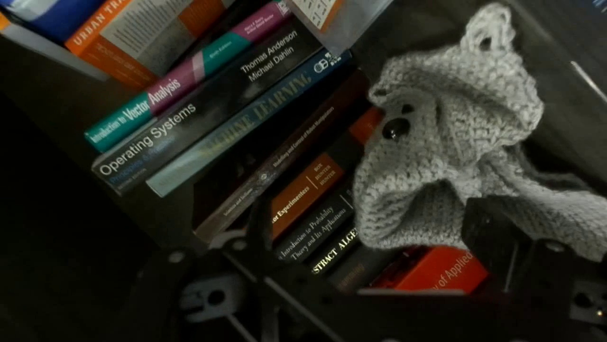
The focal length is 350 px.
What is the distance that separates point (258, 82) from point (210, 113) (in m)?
0.050

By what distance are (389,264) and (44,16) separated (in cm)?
33.0

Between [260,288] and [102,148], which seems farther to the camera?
[102,148]

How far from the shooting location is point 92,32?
26.3cm

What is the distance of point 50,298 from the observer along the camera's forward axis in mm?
293

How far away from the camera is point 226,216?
0.333 metres

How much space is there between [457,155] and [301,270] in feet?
0.437

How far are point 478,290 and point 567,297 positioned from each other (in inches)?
8.19

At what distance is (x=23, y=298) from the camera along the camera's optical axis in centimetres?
27.3

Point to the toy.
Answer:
(446, 128)

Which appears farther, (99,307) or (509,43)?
(99,307)

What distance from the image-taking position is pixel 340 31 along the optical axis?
272 mm

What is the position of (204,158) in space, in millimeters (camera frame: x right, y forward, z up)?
(-90, 315, 12)

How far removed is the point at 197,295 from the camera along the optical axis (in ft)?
0.355

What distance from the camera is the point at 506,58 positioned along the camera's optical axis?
0.179 metres

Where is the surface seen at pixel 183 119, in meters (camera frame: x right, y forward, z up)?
(-0.104, 0.302, 0.044)

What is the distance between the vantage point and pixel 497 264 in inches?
5.25
